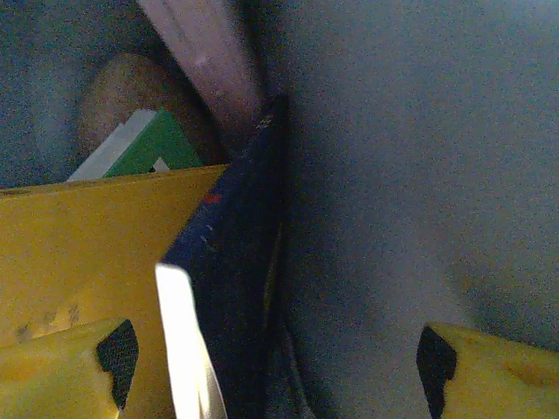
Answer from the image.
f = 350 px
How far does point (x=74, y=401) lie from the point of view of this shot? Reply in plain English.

It's 2.7 in away.

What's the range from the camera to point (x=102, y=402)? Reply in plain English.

3.1 in, roughly.

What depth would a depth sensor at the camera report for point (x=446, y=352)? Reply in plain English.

3.1 in.

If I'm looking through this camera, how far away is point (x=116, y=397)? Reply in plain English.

Somewhere near 3.3 in.

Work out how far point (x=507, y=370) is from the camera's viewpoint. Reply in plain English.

2.7 in.

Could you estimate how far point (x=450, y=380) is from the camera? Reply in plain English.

About 3.1 in from the camera.

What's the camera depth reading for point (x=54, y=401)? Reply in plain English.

Depth: 2.4 in.

